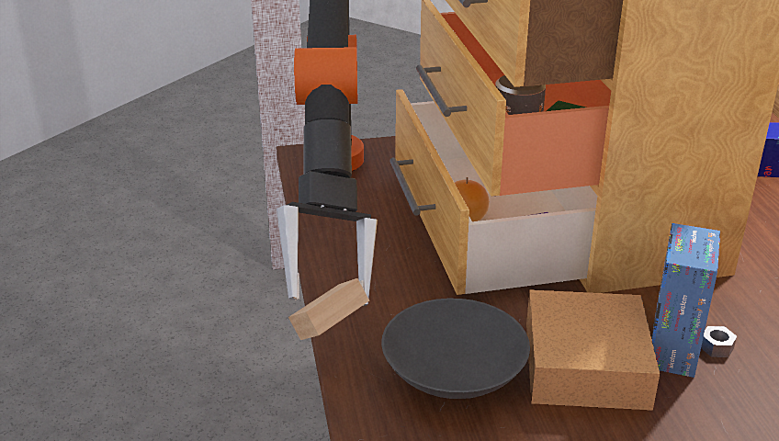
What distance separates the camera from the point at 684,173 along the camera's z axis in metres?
1.280

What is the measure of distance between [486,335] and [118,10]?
9.718 feet

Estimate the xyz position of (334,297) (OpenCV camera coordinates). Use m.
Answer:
(-0.067, 0.094, 1.176)

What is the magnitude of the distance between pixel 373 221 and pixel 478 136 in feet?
0.603

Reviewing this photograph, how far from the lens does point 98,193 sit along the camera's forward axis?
333.0cm

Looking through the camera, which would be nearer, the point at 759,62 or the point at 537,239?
the point at 759,62

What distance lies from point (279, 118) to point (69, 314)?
2.708ft

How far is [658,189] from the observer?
4.217ft

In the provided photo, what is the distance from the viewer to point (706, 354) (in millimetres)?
1244

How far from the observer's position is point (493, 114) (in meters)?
1.205

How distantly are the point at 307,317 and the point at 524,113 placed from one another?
375 mm

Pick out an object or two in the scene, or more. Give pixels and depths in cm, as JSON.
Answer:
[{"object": "nut", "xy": [718, 342], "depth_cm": 123.3}, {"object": "box", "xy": [684, 298], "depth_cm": 115.1}]

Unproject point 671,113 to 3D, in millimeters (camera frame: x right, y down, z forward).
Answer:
(361, -137, 1227)

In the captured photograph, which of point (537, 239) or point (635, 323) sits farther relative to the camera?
point (537, 239)

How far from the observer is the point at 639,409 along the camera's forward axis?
1155 mm

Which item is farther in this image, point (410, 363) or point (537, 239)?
point (537, 239)

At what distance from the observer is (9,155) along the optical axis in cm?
356.1

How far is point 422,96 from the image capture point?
13.182 ft
